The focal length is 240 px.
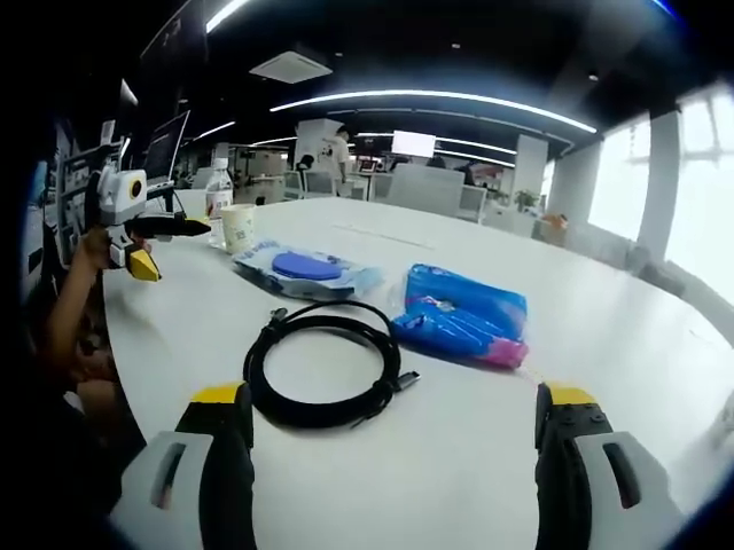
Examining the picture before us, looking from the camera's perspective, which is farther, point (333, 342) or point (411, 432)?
point (333, 342)

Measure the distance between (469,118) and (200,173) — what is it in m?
5.360

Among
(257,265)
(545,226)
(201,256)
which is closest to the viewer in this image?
(257,265)

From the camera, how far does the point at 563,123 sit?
3.157 metres

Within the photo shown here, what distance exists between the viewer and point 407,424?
147mm

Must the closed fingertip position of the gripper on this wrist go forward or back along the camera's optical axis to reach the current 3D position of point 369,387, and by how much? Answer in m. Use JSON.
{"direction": "forward", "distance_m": 0.047}

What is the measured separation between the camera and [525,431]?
0.138 meters

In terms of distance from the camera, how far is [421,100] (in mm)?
3928

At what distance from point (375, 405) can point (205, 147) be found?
21.870 feet

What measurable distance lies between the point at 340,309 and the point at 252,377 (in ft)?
0.439

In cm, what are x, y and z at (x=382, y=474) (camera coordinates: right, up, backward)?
(-0.4, -11.5, -10.9)

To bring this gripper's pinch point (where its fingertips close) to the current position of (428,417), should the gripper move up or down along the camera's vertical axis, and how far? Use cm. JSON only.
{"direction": "down", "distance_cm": 4.3}

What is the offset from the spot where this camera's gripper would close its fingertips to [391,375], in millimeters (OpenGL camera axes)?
(-9, -15, -42)

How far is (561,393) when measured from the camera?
0.084m

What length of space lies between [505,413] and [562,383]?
8.7cm

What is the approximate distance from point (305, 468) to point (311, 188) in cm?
310.1

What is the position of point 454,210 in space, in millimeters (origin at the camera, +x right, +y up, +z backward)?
(386, 410, -1363)

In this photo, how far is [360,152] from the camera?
3593mm

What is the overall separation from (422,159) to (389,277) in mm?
3414

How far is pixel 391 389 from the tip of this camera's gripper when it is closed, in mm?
40

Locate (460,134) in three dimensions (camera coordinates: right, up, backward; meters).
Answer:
(1.624, 3.315, -4.691)

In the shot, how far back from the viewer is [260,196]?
445.7cm

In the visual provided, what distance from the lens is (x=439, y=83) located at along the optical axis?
9.627 feet

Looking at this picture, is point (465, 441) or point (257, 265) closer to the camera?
point (465, 441)

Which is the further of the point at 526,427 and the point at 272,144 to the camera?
the point at 272,144

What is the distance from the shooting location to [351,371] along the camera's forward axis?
18.8cm

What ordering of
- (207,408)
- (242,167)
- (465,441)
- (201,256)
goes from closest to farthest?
1. (207,408)
2. (465,441)
3. (201,256)
4. (242,167)
